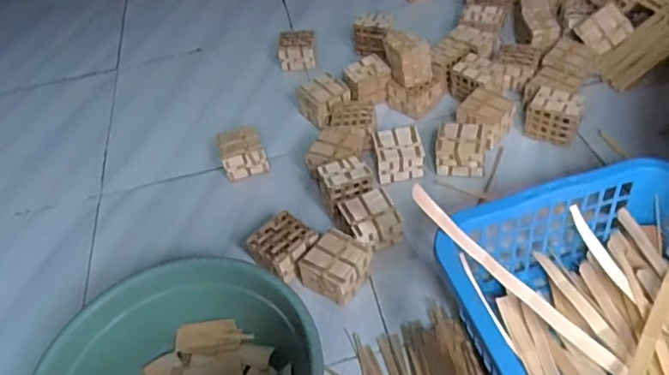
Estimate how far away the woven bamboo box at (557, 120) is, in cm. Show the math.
Edges: (524, 108), (581, 120)
Actual size ≈ 9.1 cm
Apparent size = sqrt((581 - 524)^2 + (120 - 108)^2) = 58 px
Focal length ≈ 540 px
Distance from the camera = focal length * actual size / apparent size = 540 * 9.1 / 58 = 84.7 cm
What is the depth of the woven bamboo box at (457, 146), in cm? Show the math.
Edges: (461, 123), (461, 176)
Actual size ≈ 8.2 cm
Apparent size = 176 - 123 = 53 px
Distance from the camera = focal length * actual size / apparent size = 540 * 8.2 / 53 = 83.5 cm
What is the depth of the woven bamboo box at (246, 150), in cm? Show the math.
Edges: (235, 128), (249, 176)
Actual size ≈ 8.2 cm
Apparent size = sqrt((249 - 235)^2 + (176 - 128)^2) = 50 px
Distance from the camera = focal length * actual size / apparent size = 540 * 8.2 / 50 = 88.6 cm
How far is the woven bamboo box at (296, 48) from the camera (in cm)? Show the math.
Edges: (296, 30), (296, 71)
Actual size ≈ 7.9 cm
Apparent size = 71 - 30 = 41 px
Distance from the camera = focal length * actual size / apparent size = 540 * 7.9 / 41 = 104.0 cm
